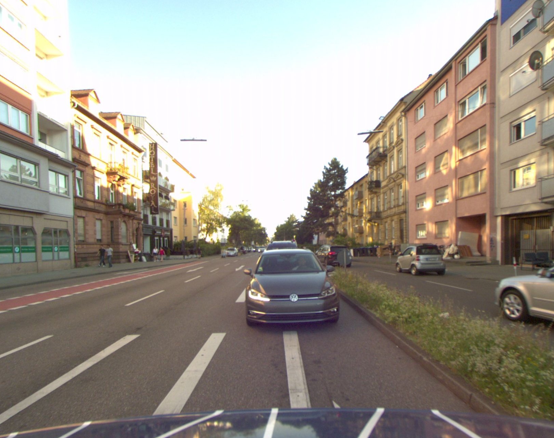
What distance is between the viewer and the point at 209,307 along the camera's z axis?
8614 mm

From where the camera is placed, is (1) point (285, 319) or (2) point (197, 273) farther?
(2) point (197, 273)

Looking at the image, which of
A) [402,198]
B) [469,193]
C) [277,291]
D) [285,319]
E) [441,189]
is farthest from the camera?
[402,198]

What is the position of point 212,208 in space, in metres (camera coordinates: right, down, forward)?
(-12.65, -1.86, 61.41)

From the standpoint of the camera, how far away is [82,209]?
25.5 metres

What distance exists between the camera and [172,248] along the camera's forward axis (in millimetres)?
47034

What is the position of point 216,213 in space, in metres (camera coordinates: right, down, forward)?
(-11.04, -0.87, 57.52)

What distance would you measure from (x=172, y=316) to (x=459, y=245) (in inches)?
905

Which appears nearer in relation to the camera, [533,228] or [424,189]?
[533,228]

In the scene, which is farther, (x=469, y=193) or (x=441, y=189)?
(x=441, y=189)

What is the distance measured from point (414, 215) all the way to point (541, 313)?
28.2 meters

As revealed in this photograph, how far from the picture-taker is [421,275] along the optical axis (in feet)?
49.6

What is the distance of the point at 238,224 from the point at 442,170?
35106 mm

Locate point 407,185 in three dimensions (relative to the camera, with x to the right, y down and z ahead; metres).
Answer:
(13.80, -3.41, 33.82)

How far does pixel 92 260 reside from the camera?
2622cm

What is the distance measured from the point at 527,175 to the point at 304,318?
1969cm

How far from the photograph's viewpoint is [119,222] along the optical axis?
29445 mm

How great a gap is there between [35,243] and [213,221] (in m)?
37.8

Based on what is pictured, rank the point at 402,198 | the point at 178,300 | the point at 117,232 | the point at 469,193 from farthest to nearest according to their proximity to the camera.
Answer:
the point at 402,198
the point at 117,232
the point at 469,193
the point at 178,300

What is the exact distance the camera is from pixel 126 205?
30.2m

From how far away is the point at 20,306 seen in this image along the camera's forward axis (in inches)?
381

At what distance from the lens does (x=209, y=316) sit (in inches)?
293

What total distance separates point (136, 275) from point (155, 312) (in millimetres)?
13668
